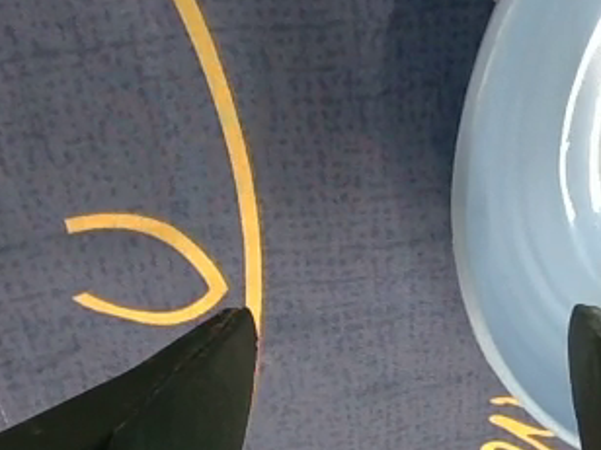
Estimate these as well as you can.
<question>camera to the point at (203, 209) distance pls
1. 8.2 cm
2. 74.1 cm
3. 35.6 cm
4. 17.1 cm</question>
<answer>4. 17.1 cm</answer>
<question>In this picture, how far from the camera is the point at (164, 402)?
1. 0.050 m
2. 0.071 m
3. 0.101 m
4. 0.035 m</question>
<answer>3. 0.101 m</answer>
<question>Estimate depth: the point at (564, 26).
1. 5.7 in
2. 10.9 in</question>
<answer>1. 5.7 in</answer>
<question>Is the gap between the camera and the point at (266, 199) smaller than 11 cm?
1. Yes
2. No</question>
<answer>2. No</answer>
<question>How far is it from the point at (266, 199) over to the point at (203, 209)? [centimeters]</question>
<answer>1.4 cm.</answer>
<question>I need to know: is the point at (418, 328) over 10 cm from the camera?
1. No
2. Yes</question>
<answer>2. Yes</answer>
